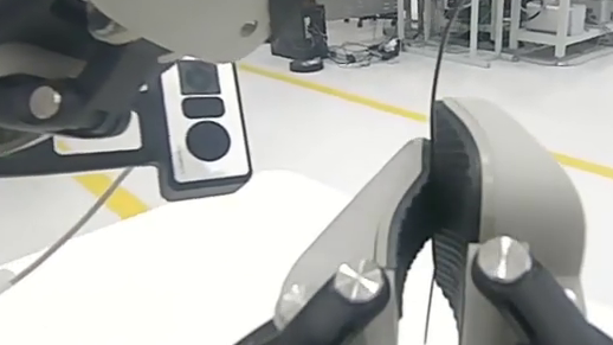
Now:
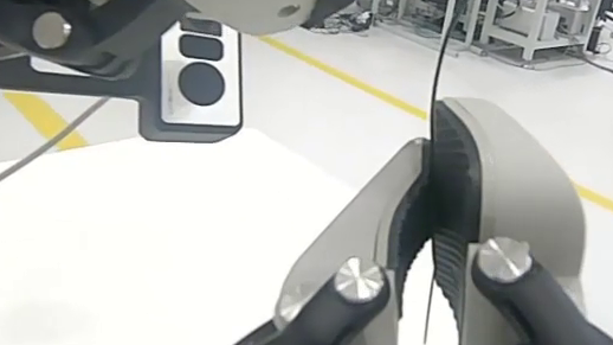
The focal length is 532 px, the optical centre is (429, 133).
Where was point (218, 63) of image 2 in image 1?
[221, 119]
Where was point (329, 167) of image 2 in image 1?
hidden
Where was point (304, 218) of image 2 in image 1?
hidden
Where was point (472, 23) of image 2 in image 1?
[499, 30]
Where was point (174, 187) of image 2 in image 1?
[223, 241]
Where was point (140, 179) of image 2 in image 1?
[191, 238]
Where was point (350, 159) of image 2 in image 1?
hidden
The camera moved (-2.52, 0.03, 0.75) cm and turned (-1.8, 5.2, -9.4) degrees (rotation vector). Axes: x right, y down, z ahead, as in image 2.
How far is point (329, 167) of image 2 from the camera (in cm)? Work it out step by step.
In image 1: hidden, so can't triangulate
Depth ≈ 204.1 cm
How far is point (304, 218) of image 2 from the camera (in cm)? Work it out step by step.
In image 1: hidden, so can't triangulate
Depth ≈ 55.3 cm
